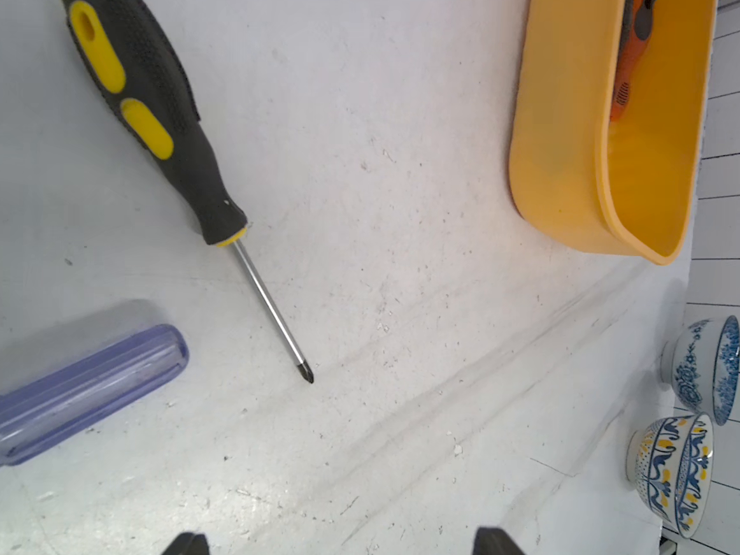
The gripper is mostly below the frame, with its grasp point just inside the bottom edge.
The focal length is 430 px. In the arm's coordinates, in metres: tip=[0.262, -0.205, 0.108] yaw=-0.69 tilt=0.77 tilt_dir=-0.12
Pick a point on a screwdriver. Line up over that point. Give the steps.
Screwdriver: pixel (123, 45)
Where the gripper would land: (176, 426)
Error right in the image ≈ -0.021 m
Error up in the image ≈ 0.117 m
Image right, in the arm's axes = (cos(yaw), sin(yaw)) = (cos(-0.69), sin(-0.69)) = (0.771, -0.637)
Image up, in the arm's axes = (-sin(yaw), cos(yaw)) = (0.637, 0.771)
Move = error right × image right + error up × image up = -0.021 × (0.771, -0.637) + 0.117 × (0.637, 0.771) = (0.058, 0.104) m
Target = tip + move = (0.262, -0.205) + (0.058, 0.104) = (0.320, -0.101) m
Length of the move = √(0.058² + 0.104²) = 0.119 m
Already lined up (within 0.02 m)? 0.119 ≥ 0.02, so no
